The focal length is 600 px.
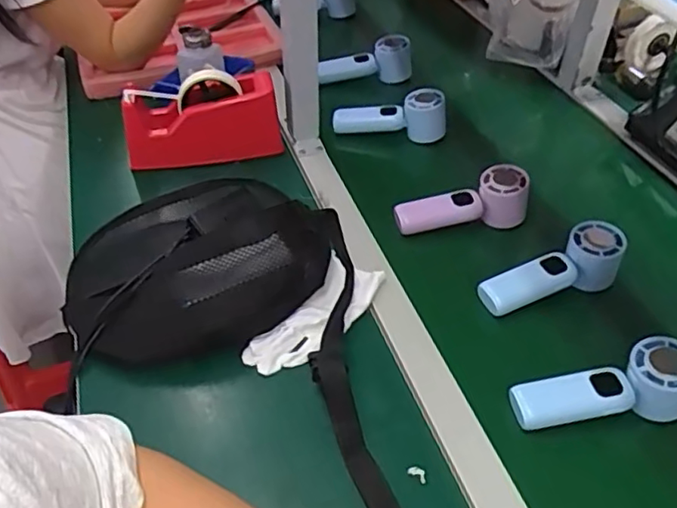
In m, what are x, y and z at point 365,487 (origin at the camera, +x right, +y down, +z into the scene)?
(0.022, 0.197, 0.514)

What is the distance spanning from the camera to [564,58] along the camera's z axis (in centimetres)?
90.7

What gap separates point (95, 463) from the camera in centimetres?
36.3

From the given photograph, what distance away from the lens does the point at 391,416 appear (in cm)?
54.1

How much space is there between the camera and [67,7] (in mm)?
891

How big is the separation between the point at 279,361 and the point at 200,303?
3.69 inches

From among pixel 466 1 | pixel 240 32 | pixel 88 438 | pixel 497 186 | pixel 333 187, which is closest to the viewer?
pixel 88 438

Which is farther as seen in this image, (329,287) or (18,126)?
(18,126)

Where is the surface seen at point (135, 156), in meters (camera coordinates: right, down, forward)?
(-0.261, -0.125, 0.765)

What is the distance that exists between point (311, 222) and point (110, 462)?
0.33 m

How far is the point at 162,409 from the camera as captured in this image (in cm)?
56.4

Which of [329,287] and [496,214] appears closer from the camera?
[329,287]

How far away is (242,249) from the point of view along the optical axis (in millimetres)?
598

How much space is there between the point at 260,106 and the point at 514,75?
1.531ft

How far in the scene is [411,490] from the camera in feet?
1.65

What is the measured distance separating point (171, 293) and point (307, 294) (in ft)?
0.44

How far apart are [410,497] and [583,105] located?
0.67 m

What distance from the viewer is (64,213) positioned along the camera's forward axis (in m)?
1.01

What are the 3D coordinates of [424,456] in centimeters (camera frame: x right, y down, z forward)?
(7.1, 16.8, 50.6)

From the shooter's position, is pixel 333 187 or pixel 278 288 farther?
pixel 333 187

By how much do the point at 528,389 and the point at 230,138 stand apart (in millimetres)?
469

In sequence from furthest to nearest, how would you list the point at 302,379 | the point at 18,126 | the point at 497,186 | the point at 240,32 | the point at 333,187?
the point at 240,32 > the point at 18,126 > the point at 333,187 > the point at 497,186 > the point at 302,379

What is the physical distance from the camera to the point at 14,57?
2.678 ft
